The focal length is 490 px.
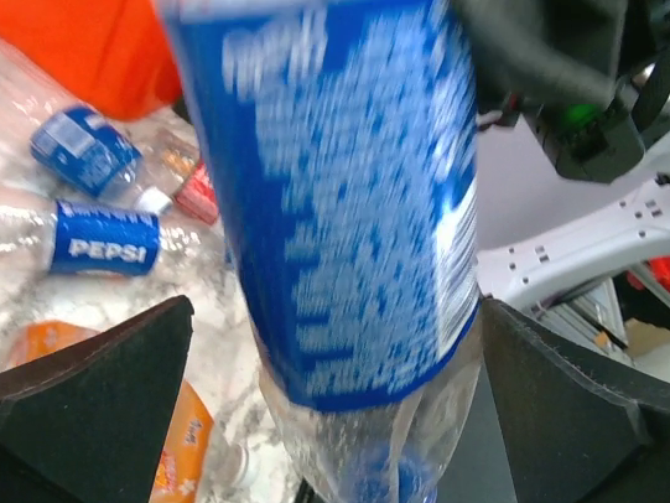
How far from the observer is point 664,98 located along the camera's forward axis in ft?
0.79

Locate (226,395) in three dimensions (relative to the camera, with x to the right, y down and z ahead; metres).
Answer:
(-0.095, 0.127, 0.431)

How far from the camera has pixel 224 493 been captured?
385mm

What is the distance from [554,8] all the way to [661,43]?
15.3 cm

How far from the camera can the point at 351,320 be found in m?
0.09

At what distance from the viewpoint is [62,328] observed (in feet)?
1.08

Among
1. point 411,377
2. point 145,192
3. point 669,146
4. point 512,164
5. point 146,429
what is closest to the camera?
point 411,377

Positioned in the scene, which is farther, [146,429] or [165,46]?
[165,46]

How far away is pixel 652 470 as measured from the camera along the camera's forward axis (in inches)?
2.45

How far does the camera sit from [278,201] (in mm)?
74

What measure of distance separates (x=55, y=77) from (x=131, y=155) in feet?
0.52

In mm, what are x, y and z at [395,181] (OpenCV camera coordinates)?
(10, -11, 76)

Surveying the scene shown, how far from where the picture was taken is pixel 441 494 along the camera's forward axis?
498 mm

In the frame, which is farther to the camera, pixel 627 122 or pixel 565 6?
pixel 627 122

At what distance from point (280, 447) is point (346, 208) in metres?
0.40

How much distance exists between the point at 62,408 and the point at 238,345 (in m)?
0.39

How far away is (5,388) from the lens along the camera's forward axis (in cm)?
8.3

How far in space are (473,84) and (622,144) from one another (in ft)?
0.68

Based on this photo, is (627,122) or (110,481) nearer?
(110,481)

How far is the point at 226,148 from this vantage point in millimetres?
72

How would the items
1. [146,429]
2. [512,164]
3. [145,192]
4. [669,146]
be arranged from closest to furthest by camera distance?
[146,429]
[669,146]
[145,192]
[512,164]

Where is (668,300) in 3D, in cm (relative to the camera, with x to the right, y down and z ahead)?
(89.6, 13.2, 125.5)

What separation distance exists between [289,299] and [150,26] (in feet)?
1.45
